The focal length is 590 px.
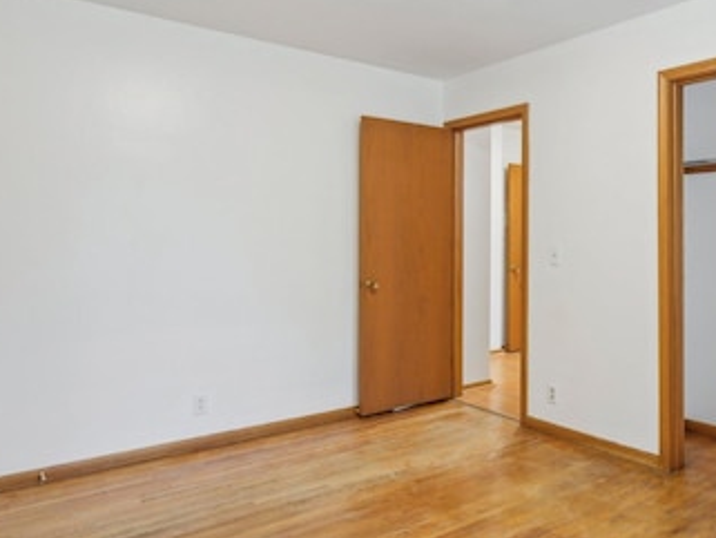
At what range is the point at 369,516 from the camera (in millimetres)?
2827

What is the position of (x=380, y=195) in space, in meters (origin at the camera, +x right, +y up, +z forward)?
(0.20, 0.54, 4.38)

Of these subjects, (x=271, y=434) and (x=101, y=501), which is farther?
(x=271, y=434)

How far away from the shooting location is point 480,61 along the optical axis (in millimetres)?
4166

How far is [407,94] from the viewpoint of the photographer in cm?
460

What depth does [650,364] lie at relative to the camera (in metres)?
3.13

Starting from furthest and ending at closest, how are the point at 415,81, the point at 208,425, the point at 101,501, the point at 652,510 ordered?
the point at 415,81 → the point at 208,425 → the point at 101,501 → the point at 652,510

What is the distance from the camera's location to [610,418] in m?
3.38

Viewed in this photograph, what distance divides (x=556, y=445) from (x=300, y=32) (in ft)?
10.00

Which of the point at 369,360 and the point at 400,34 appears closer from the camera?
the point at 400,34

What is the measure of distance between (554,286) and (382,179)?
148 centimetres

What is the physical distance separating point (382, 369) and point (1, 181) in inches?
99.2

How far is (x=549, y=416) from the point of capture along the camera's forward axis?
381 centimetres

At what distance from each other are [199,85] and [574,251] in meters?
2.53

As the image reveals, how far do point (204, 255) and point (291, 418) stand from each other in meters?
1.24

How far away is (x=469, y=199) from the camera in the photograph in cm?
488

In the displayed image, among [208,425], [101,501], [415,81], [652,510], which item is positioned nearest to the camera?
[652,510]

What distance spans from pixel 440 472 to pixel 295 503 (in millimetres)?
791

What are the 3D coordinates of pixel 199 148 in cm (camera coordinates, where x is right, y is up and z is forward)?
(-92, 74, 384)

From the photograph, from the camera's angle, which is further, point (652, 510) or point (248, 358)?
point (248, 358)

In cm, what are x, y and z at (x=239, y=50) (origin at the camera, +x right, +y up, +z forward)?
(-71, 140, 394)

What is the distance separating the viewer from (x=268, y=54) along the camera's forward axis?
13.2 feet

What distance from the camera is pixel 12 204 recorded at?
341cm
